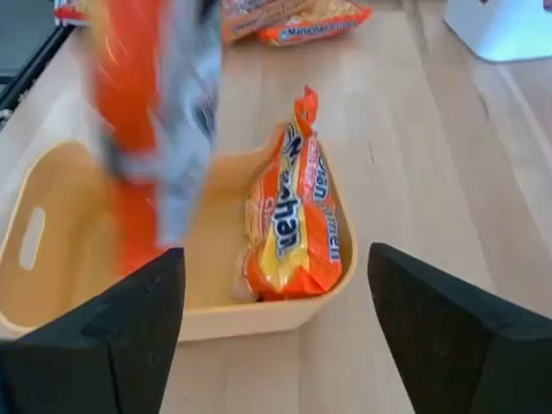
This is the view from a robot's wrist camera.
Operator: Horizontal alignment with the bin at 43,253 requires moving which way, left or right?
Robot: With respect to the fingers, the bin at 43,253 is located on the left.
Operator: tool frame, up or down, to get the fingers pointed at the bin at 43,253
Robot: In gripper coordinates, pointing straight at the bin at 43,253 requires the gripper to move down.
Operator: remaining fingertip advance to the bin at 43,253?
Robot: The forward offset of the bin at 43,253 from the gripper's fingertips along the gripper's pointing direction is 11.9 centimeters.
